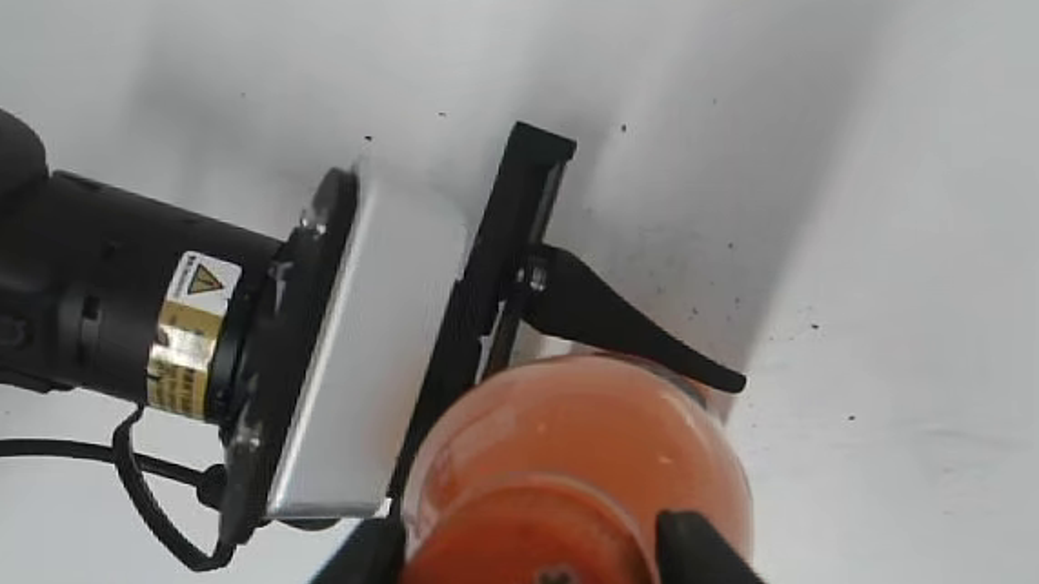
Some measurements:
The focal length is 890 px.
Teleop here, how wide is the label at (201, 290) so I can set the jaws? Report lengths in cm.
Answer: 1.4 cm.
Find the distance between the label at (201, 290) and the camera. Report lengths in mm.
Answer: 226 mm.
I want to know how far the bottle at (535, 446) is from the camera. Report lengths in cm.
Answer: 12.2 cm.
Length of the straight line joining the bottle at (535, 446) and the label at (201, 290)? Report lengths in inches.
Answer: 5.4 in.
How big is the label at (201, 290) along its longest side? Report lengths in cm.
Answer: 4.3 cm.
